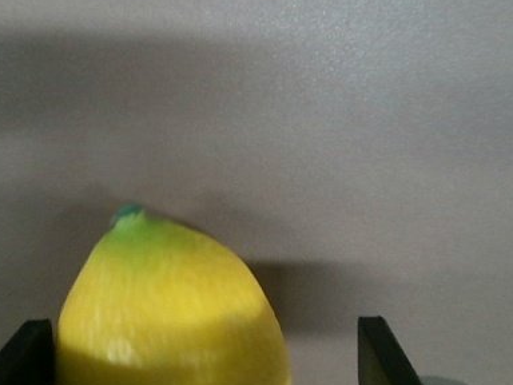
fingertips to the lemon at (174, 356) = 0.04 metres.
